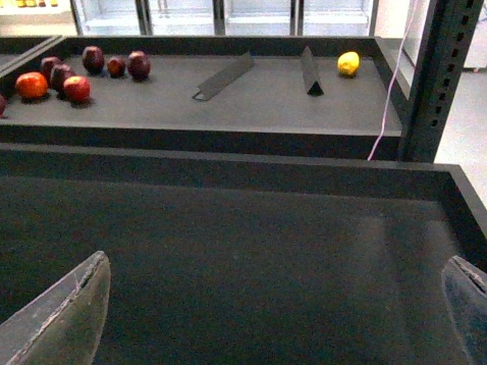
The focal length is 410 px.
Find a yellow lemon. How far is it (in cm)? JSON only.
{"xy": [349, 64], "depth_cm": 125.7}
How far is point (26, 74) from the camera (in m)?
1.220
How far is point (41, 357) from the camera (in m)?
0.071
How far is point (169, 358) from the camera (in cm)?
51.5
